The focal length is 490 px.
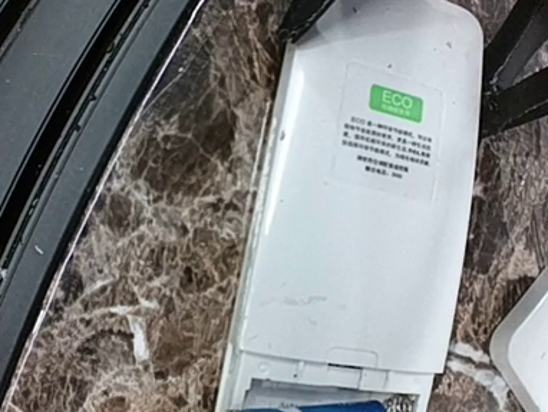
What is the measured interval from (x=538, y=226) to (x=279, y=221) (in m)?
0.095

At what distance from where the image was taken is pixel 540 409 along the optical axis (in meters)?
0.131

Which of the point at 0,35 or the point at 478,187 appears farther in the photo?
the point at 478,187

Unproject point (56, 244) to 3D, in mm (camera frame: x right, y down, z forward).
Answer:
(-54, 10, 113)

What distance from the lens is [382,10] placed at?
0.119m

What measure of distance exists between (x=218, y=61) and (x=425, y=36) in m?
0.056

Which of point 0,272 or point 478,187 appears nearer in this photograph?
point 0,272

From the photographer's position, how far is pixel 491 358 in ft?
0.454

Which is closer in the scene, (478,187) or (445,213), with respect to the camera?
(445,213)

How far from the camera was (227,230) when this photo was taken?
0.123 m

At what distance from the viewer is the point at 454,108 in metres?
0.122

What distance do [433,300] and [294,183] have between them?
46 mm

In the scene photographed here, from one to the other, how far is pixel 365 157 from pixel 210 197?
0.130 feet

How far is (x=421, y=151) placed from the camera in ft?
0.388

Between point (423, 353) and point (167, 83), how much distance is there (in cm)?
9.5

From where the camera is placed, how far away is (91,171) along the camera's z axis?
4.59 inches

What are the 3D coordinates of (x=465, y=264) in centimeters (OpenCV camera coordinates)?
(5.7, 1.8, 13.9)

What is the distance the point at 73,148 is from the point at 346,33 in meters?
0.074

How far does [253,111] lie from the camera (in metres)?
0.128

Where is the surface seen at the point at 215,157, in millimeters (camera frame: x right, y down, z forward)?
(-15, -12, 124)

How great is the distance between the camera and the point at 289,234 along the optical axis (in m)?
0.109
